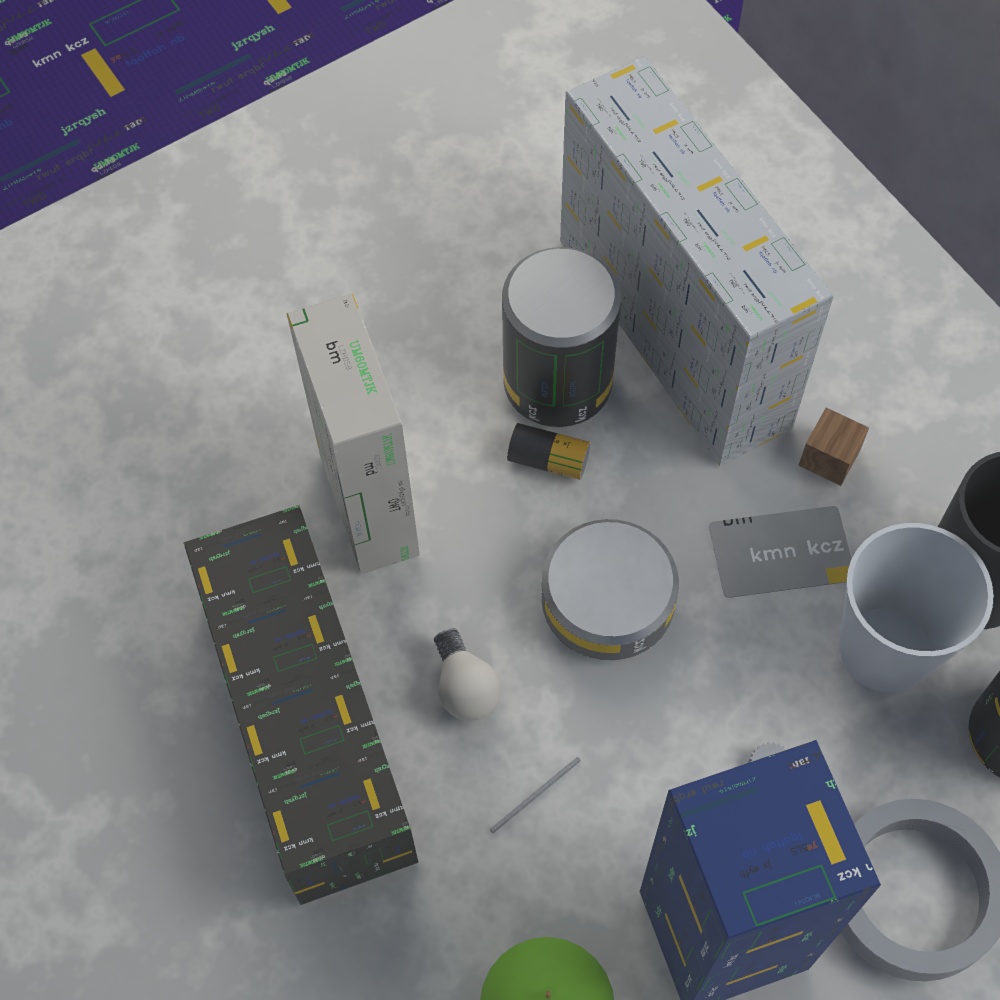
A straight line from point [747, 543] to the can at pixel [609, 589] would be 0.109 metres long.
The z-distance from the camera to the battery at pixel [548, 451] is 1.054 metres.
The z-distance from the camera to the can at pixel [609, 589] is 0.999 metres.
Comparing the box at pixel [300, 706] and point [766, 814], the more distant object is the box at pixel [300, 706].
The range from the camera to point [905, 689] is 0.999 metres.
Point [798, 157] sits 1.188 metres from the camera.
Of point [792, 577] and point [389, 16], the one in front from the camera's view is point [792, 577].
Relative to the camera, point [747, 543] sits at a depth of 1.049 metres.
